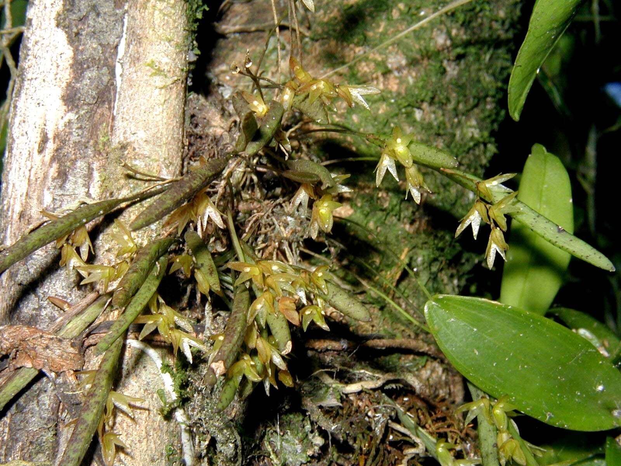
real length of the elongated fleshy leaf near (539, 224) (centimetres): 6.0
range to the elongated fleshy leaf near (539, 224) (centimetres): 20.1
